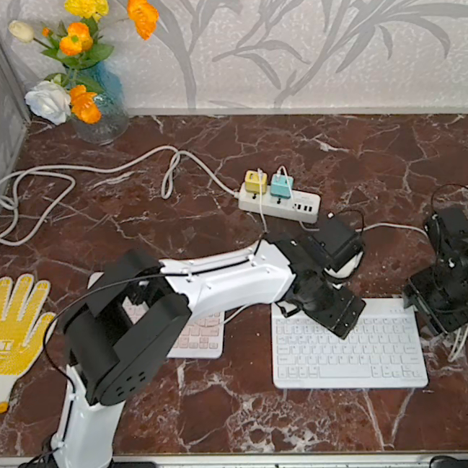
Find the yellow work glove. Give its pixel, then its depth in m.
(4, 338), 0.887 m
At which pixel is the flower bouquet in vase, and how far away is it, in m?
(87, 94), 0.899 m
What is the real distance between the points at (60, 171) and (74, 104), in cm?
27.3
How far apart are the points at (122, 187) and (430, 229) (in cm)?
62.4
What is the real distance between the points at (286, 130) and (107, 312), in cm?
74.8
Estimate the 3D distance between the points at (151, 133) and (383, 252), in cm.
57.0
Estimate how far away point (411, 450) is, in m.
0.79
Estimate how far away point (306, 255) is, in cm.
68.6
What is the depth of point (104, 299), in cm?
51.5
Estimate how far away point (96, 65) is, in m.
1.06
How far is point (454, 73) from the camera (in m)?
1.20
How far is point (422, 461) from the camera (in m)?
0.79
